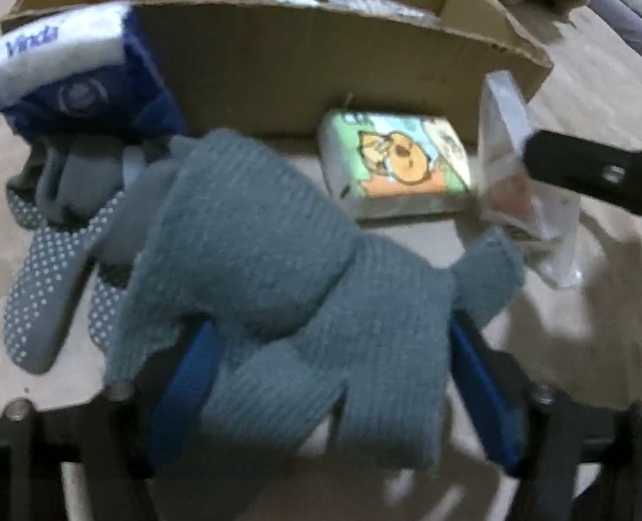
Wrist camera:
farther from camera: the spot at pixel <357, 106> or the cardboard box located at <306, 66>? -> The spot at pixel <357, 106>
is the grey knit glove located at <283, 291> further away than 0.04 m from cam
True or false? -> True
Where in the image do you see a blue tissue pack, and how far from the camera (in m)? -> <76, 71>, 0.078 m
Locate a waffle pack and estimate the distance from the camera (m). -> No waffle pack in this image
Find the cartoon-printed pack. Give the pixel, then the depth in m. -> <394, 166>, 0.143 m
